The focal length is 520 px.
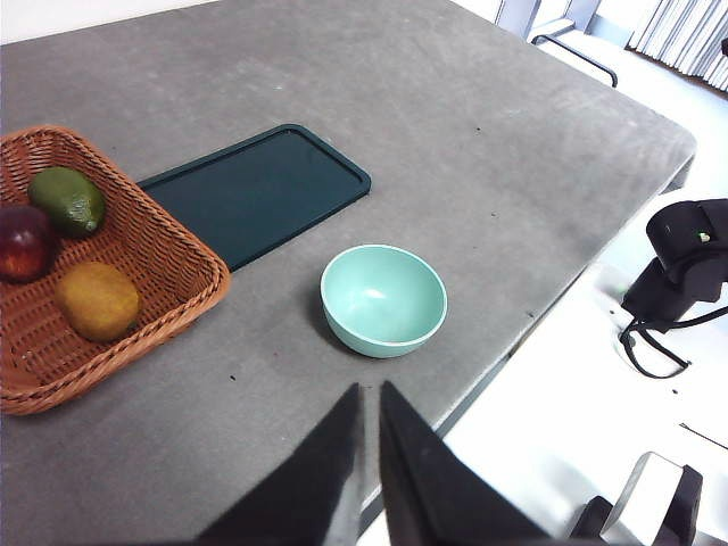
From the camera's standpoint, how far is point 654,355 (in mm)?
553

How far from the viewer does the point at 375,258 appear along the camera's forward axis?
20.71 inches

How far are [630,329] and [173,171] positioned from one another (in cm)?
55.0

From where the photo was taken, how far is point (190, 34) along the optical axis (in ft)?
2.729

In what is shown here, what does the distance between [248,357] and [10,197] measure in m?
0.301

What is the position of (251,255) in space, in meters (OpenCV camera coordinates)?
(-0.128, -0.020, 0.547)

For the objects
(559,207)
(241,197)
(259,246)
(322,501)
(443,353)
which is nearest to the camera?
(322,501)

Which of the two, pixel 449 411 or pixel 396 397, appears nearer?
pixel 396 397

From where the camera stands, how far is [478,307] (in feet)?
1.849

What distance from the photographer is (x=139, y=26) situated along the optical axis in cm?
81.9

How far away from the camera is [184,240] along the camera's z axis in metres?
0.464

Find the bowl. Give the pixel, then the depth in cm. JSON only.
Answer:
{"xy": [383, 298], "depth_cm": 53.5}

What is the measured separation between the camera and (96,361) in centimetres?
37.8

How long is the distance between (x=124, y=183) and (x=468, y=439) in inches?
15.78

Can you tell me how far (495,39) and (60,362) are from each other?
96.0cm

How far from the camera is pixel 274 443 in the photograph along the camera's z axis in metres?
0.424

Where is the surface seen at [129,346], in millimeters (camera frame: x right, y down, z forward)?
(-184, 55, 392)

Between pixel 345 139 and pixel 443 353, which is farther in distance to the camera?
pixel 345 139
